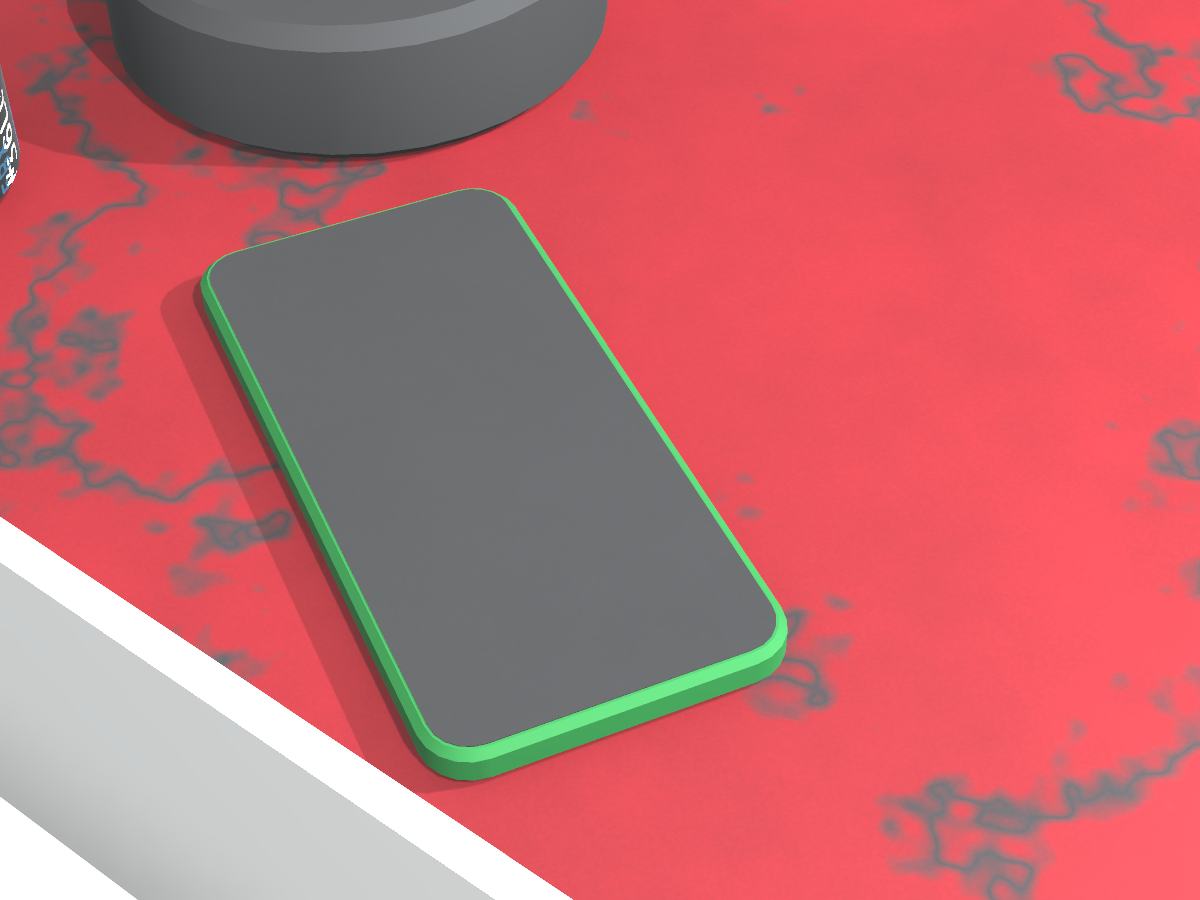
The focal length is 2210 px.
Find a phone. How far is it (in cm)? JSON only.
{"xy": [487, 484], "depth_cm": 41.0}
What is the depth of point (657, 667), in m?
0.379
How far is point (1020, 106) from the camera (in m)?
0.506
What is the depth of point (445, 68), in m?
0.477
